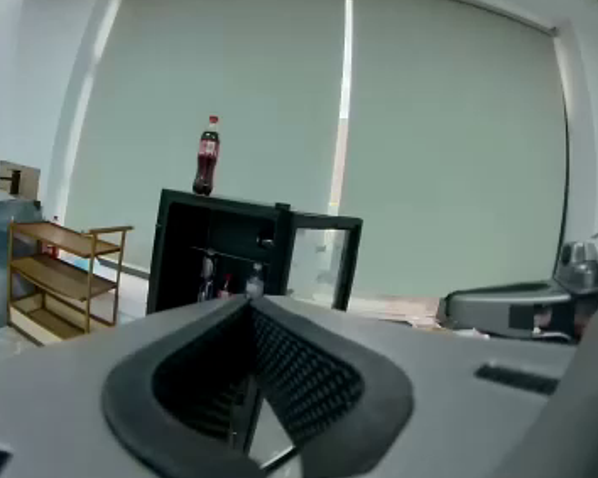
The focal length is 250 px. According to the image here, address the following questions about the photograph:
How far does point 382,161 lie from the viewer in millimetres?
1396

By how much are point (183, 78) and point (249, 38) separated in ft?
1.683

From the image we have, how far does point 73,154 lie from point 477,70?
287.5 centimetres

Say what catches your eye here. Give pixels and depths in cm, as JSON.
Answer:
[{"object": "cola bottle", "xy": [208, 157], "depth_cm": 68.4}, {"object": "black fridge", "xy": [212, 249], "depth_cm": 98.2}]

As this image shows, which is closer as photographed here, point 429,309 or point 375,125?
point 375,125

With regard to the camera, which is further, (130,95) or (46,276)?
(130,95)

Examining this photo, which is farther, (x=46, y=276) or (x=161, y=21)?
(x=161, y=21)

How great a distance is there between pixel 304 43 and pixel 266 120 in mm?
577

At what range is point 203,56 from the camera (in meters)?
1.274

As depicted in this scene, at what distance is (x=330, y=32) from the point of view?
1275mm

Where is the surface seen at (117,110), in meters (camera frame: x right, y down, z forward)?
(-1.225, -0.831, 1.296)

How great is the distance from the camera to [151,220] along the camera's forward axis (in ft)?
4.713

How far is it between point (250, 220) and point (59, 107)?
5.121 feet

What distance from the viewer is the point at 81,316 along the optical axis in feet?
4.243

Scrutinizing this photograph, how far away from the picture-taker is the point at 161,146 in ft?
4.452

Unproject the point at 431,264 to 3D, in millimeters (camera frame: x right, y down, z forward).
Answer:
(776, 169, 1492)

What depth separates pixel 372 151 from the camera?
1387mm

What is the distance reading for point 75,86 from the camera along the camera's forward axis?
1.114 meters
